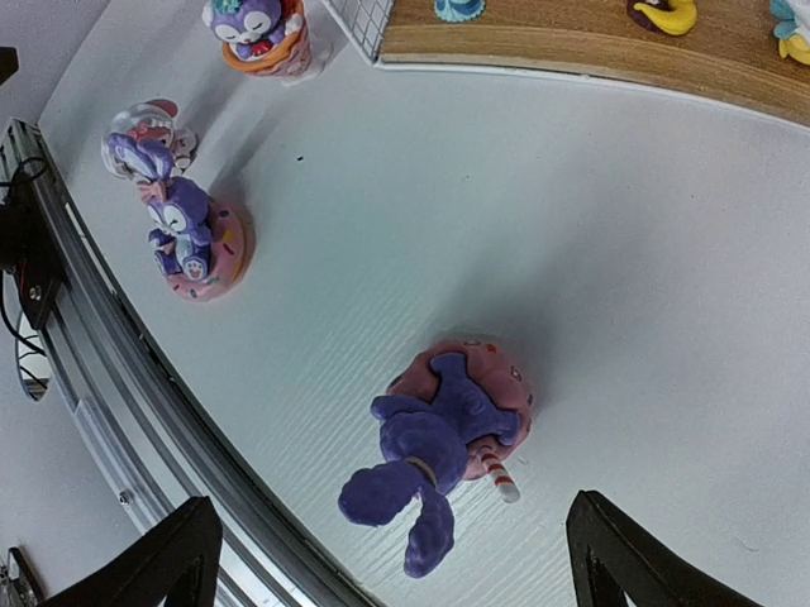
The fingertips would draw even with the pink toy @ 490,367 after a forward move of 7.6 centimeters.
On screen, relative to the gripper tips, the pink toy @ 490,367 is higher.
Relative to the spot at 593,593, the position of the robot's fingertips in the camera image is higher.
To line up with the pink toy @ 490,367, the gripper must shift right.
